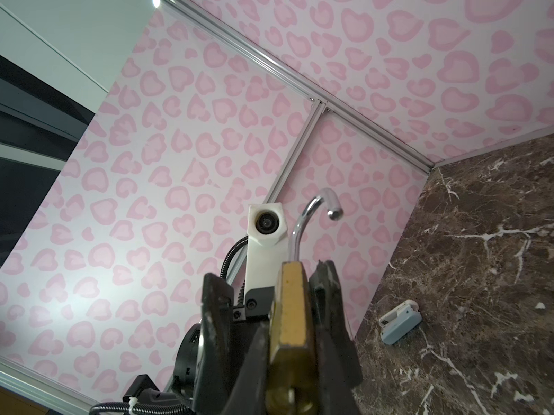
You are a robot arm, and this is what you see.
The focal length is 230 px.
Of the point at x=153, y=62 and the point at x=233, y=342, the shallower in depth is the point at x=233, y=342.
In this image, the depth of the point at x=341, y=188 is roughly 73.2 centimetres.
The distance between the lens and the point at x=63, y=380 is 65.9 centimetres.
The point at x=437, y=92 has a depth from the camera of 49.5 centimetres.
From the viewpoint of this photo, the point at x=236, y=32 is 70.9 centimetres away.
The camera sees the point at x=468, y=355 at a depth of 34.7 centimetres.
